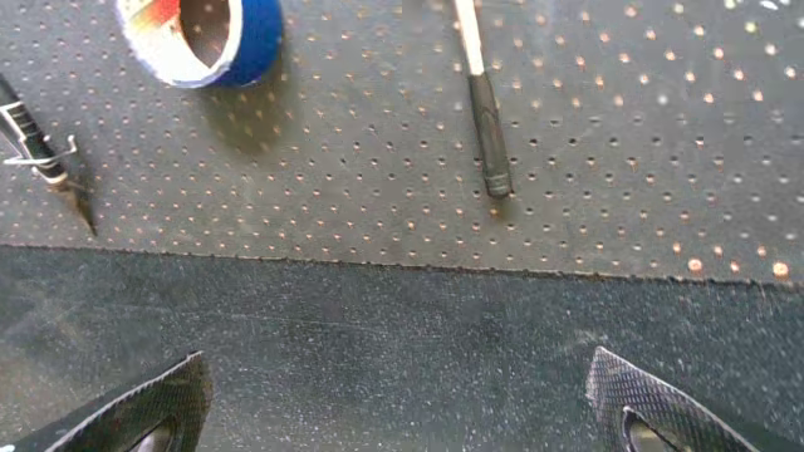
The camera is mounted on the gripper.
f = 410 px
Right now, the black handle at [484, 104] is 215 mm from the gripper tips.
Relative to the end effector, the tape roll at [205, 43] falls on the left.
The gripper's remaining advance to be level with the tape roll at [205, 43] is 259 mm.
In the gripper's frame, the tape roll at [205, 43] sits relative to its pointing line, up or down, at 52 mm up.
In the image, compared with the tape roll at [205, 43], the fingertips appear lower.
